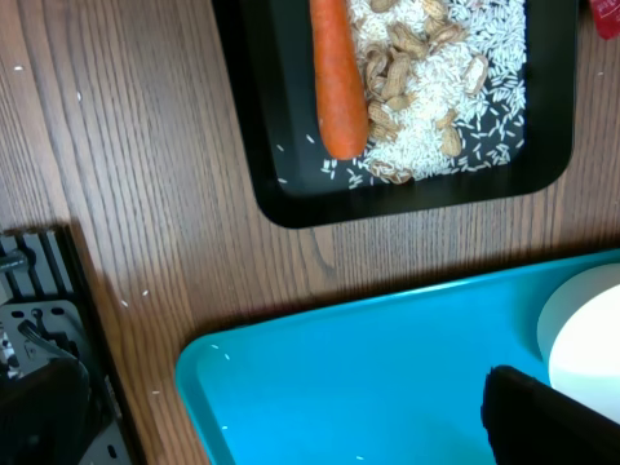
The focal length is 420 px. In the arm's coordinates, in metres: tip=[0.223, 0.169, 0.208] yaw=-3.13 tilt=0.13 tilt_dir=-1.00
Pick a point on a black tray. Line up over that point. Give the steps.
Black tray: pixel (262, 25)
Where the gripper would land: (306, 178)
Offset right in the picture ≈ -0.030 m
Offset up in the picture ≈ 0.098 m
Picture right, in the arm's axes = (cos(yaw), sin(yaw)) = (cos(-3.13), sin(-3.13)) = (-1.000, -0.012)
Picture up, in the arm's axes = (-sin(yaw), cos(yaw)) = (0.012, -1.000)
Move = offset right * picture right + offset up * picture up = -0.030 * (-1.000, -0.012) + 0.098 * (0.012, -1.000) = (0.031, -0.098) m
Goal = tip + move = (0.223, 0.169) + (0.031, -0.098) = (0.254, 0.071) m
Distance to move = sqrt(0.031^2 + (-0.098)^2) = 0.103 m
Already lined up (within 0.02 m)? 0.103 >= 0.02, so no
